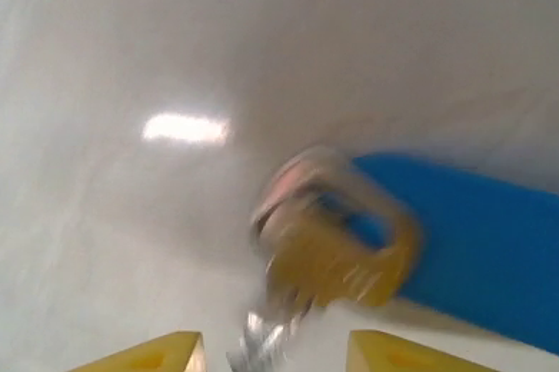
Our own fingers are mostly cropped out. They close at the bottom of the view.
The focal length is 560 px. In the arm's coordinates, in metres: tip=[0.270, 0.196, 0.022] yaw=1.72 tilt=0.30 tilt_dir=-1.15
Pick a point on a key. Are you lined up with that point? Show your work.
Key: pixel (315, 258)
Going straight down, the gripper lands at: (292, 307)
Gap right in the picture ≈ 0.006 m
Gap up in the picture ≈ 0.017 m
Picture right, in the arm's axes = (cos(yaw), sin(yaw)) = (cos(1.72), sin(1.72)) = (-0.149, 0.989)
Picture up, in the arm's axes = (-sin(yaw), cos(yaw)) = (-0.989, -0.149)
Move = gap right * picture right + gap up * picture up = 0.006 * (-0.149, 0.989) + 0.017 * (-0.989, -0.149) = (-0.018, 0.003) m
Goal = tip + move = (0.270, 0.196) + (-0.018, 0.003) = (0.252, 0.199) m
Length of the move = sqrt((-0.018)^2 + 0.003^2) = 0.018 m
Lined up (within 0.02 m)? 0.018 < 0.02, so yes
